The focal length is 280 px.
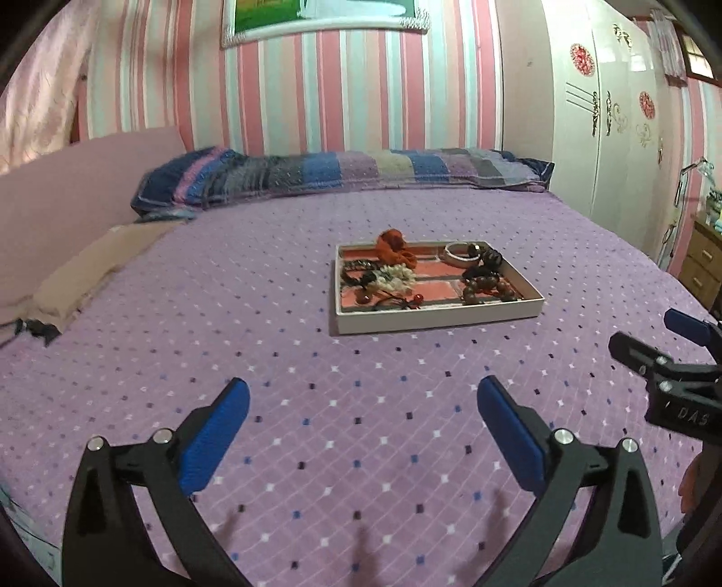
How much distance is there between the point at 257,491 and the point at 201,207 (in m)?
1.263

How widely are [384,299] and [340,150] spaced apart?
60.00 inches

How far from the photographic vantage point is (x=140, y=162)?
1.042 m

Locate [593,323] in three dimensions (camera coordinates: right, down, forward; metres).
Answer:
(0.397, 0.047, 0.353)

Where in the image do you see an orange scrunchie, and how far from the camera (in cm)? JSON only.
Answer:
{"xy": [393, 246], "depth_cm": 52.0}

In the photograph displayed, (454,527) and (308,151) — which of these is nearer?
(454,527)

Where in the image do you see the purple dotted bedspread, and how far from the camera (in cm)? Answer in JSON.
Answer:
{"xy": [316, 407], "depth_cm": 27.9}

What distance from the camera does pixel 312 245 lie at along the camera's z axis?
2.113ft

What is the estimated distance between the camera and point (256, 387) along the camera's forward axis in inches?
11.69

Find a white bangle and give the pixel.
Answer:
(458, 253)

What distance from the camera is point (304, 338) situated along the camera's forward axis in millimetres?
373

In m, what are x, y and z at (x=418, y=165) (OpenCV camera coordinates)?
(0.255, -0.593, 1.142)

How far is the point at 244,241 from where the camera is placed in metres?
0.711

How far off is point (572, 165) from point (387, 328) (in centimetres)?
156.7

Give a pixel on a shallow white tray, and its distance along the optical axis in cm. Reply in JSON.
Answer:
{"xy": [433, 318], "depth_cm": 37.1}

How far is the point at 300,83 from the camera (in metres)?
1.349

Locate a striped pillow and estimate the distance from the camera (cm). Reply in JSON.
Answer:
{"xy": [343, 174], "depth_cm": 111.8}

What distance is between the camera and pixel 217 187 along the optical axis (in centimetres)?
110.7

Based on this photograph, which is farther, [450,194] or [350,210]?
[450,194]

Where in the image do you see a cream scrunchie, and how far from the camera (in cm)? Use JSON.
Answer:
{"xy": [397, 278], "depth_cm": 47.6}

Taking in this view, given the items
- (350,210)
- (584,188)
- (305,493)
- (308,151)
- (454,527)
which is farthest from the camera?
(308,151)

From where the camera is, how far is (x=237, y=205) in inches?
42.50

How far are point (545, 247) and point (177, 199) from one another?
4.992ft
